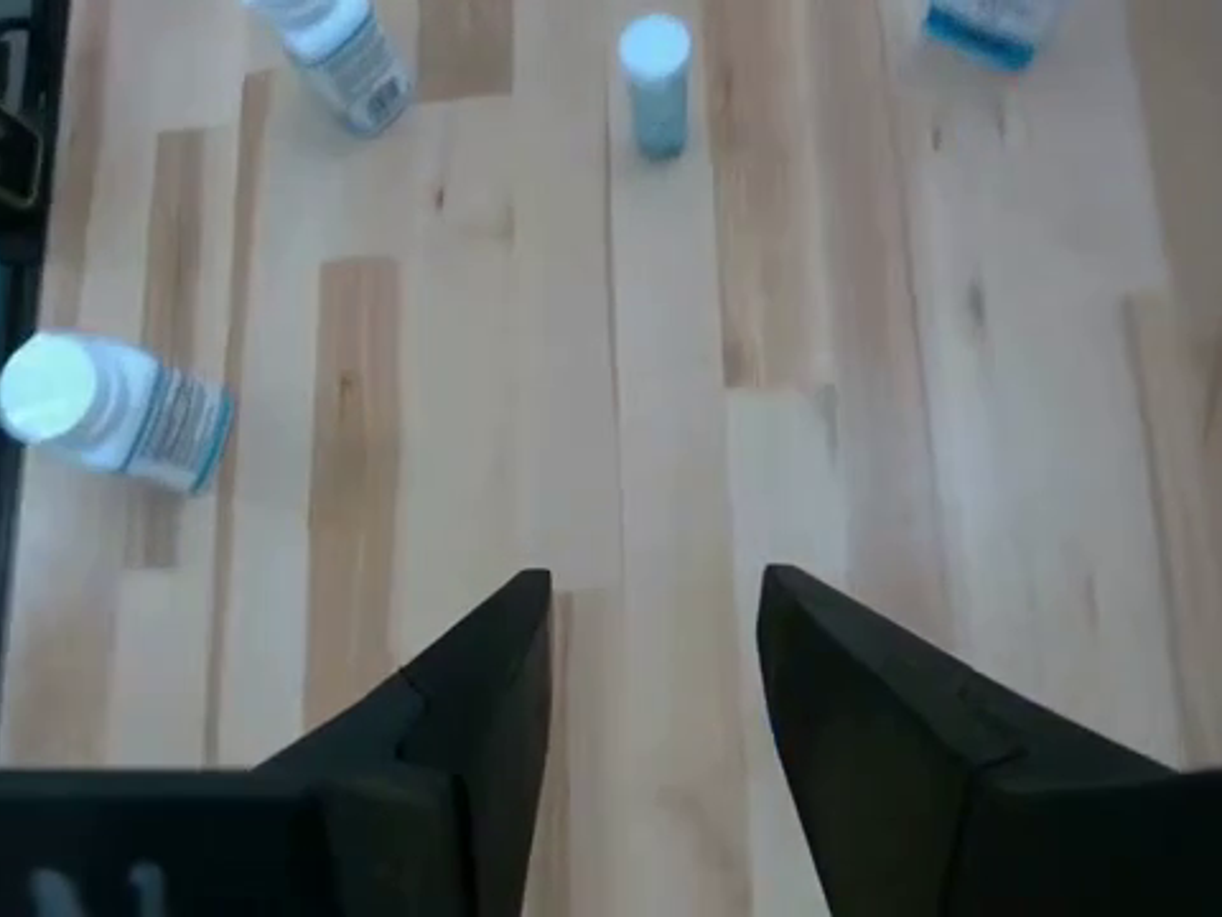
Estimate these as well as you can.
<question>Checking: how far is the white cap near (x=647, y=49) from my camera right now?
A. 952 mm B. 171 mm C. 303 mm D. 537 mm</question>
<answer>C</answer>
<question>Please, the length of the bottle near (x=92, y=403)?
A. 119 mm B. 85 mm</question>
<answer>B</answer>
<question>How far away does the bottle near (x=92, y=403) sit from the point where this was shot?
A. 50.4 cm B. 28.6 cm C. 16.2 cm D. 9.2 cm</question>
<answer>B</answer>
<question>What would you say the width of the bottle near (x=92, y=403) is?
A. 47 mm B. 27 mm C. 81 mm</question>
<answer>A</answer>
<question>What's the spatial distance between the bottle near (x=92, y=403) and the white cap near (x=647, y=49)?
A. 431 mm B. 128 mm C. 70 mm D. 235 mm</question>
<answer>D</answer>
